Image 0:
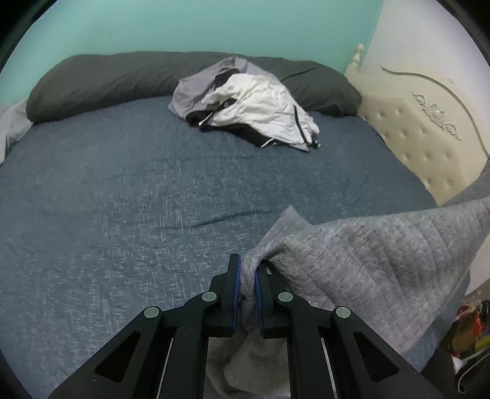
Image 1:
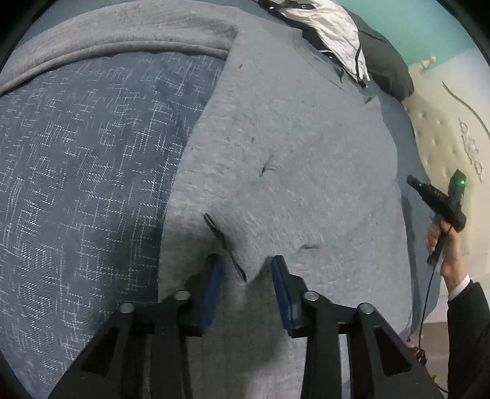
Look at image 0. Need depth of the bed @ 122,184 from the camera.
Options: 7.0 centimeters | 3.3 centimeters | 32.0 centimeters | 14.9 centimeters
32.0 centimeters

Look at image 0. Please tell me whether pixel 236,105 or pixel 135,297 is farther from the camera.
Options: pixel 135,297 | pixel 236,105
pixel 236,105

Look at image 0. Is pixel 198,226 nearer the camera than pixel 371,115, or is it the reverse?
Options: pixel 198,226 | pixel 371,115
pixel 198,226

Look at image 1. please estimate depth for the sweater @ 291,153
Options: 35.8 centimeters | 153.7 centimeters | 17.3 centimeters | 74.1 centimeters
17.3 centimeters

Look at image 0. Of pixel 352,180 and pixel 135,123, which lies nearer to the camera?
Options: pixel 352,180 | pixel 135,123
pixel 135,123

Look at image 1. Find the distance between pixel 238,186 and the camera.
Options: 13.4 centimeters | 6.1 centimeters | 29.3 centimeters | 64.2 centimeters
13.4 centimeters

